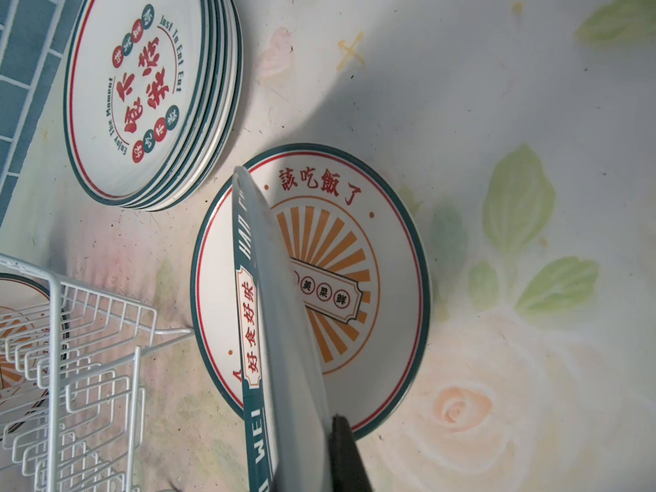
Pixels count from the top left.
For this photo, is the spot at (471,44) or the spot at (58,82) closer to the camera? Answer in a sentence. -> From the camera's viewpoint, the closer of the spot at (471,44) and the spot at (58,82) is the spot at (471,44).
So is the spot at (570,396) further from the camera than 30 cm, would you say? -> no
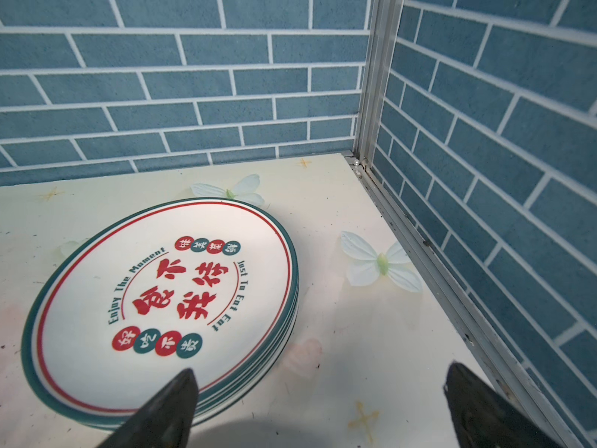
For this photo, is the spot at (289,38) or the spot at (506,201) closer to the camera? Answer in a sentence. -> From the camera's viewpoint, the closer of the spot at (289,38) and the spot at (506,201) is the spot at (506,201).
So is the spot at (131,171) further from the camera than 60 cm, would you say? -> no
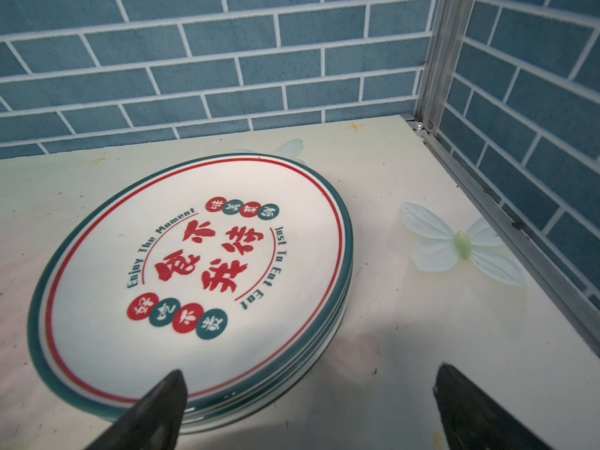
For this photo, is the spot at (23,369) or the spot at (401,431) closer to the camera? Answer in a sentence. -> From the camera's viewpoint, the closer of the spot at (23,369) and the spot at (401,431) is the spot at (401,431).
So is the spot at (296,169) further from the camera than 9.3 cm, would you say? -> yes
